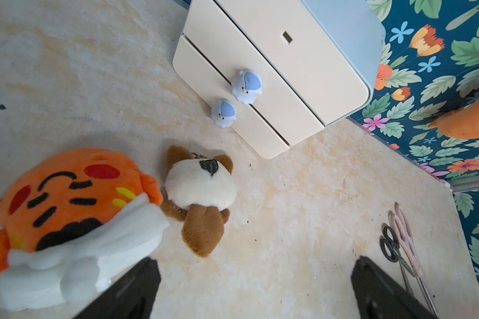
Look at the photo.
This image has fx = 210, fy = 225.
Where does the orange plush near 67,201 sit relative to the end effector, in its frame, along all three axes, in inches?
4.8 in to the left / 0.1 in up / 1.6 in forward.
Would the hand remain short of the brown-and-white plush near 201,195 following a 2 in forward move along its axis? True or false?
True.
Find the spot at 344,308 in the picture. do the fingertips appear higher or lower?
Higher.
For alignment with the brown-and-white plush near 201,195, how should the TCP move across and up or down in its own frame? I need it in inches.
2.2 in to the left / 1.5 in down.
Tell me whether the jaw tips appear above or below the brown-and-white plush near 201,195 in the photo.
Below.
